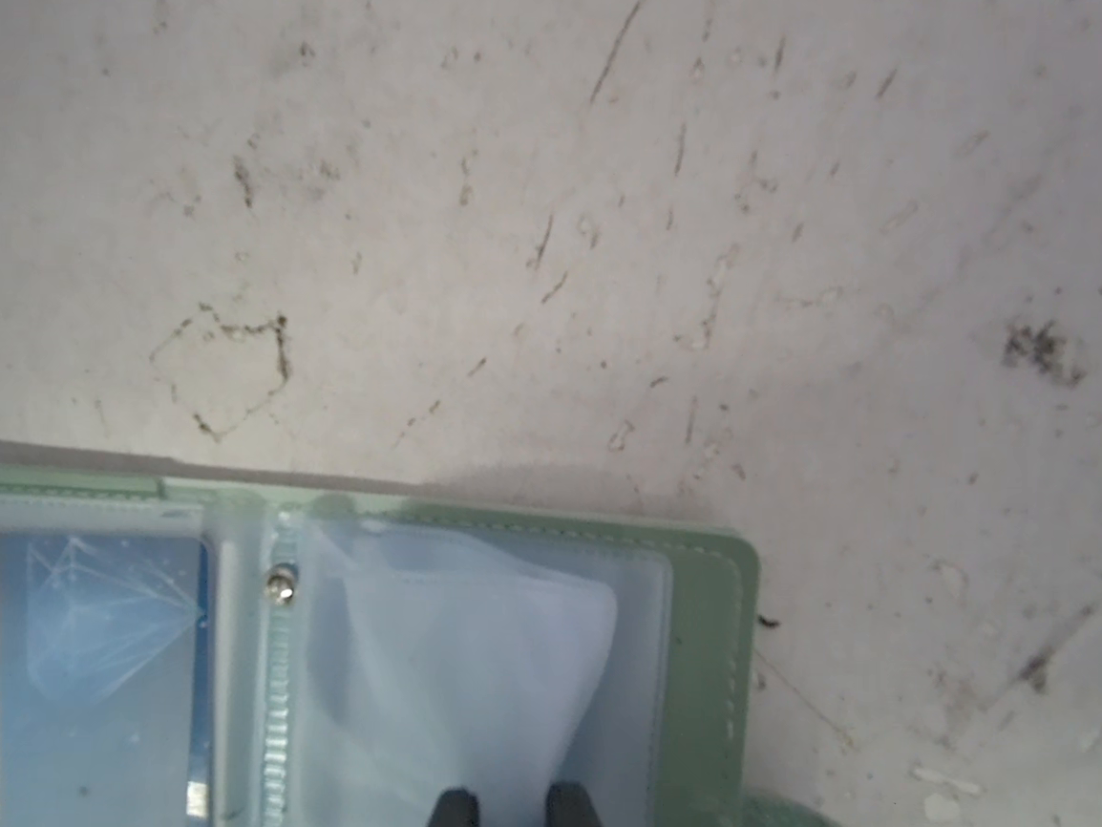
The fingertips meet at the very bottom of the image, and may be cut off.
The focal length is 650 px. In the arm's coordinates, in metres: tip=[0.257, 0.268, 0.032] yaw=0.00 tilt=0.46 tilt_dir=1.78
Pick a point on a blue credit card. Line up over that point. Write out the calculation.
Blue credit card: pixel (75, 739)
Where the gripper would land: (513, 805)
Error right in the picture ≈ -0.080 m
Error up in the picture ≈ 0.002 m
Picture right, in the arm's axes = (cos(yaw), sin(yaw)) = (cos(0.00), sin(0.00)) = (1.000, 0.000)
Picture up, in the arm's axes = (-sin(yaw), cos(yaw)) = (0.000, 1.000)
Move = error right × picture right + error up × picture up = -0.080 × (1.000, 0.000) + 0.002 × (0.000, 1.000) = (-0.080, 0.002) m
Goal = tip + move = (0.257, 0.268) + (-0.080, 0.002) = (0.177, 0.270) m
Length of the move = √((-0.080)² + 0.002²) = 0.080 m
Already lined up (within 0.02 m)? 0.080 ≥ 0.02, so no
